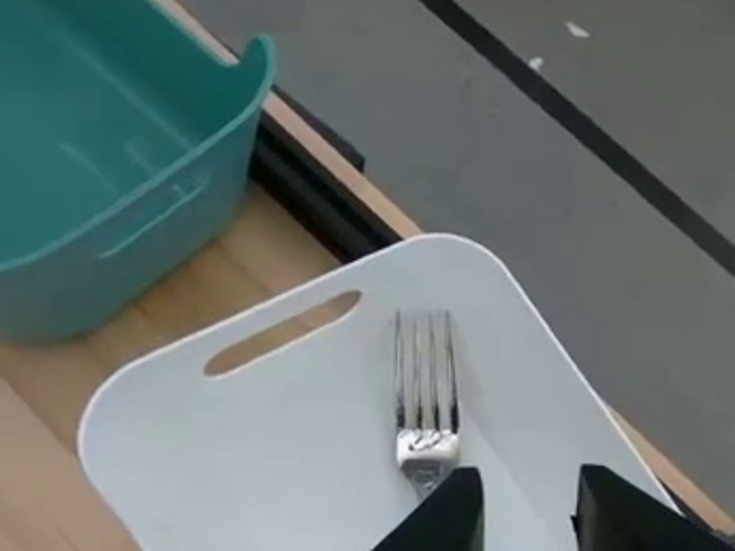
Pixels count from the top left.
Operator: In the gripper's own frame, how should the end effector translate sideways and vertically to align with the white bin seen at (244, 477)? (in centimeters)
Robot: left by 9.5 cm / down by 7.0 cm
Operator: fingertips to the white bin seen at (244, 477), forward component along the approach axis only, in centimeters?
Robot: 12.9 cm
